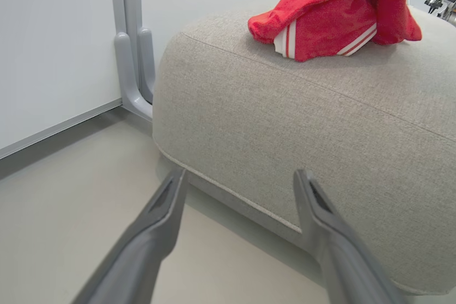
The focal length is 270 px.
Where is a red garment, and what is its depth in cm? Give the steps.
Pixel: (335, 19)
Edge pixels: (248, 26), (406, 5)
Span in the image = sqrt((406 - 248)**2 + (26 - 5)**2) = 159 px
Physical span ~ 18.3 cm
Distance from the camera = focal length * physical span / span in the image = 270 * 18.3 / 159 = 31.1 cm
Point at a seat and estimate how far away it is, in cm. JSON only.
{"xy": [346, 139], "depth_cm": 32.0}
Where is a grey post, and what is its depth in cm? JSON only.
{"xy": [131, 47], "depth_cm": 62.4}
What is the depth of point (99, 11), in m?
0.533
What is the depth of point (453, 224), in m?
0.303
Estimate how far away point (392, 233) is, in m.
0.339
